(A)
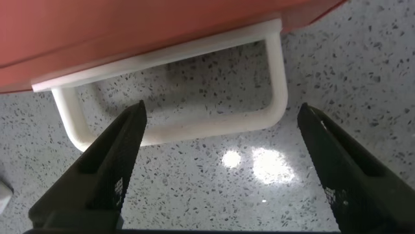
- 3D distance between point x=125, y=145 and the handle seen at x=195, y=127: 0.047 meters
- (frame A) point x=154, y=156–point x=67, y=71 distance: 0.103 meters
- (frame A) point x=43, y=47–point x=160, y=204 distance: 0.157 meters
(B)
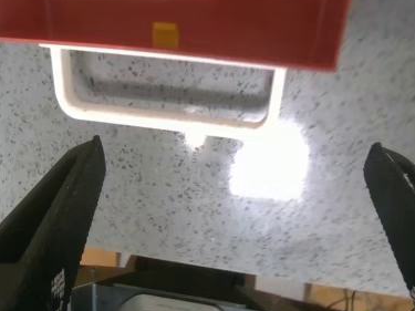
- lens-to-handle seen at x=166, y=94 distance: 0.271 meters
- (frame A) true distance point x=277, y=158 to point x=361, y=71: 0.084 meters
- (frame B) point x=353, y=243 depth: 0.294 meters
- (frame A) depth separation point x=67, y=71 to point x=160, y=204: 0.091 meters
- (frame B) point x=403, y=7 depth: 0.229 meters
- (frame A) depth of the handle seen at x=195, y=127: 0.129 meters
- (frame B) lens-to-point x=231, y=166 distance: 0.285 meters
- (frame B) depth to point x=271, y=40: 0.246 meters
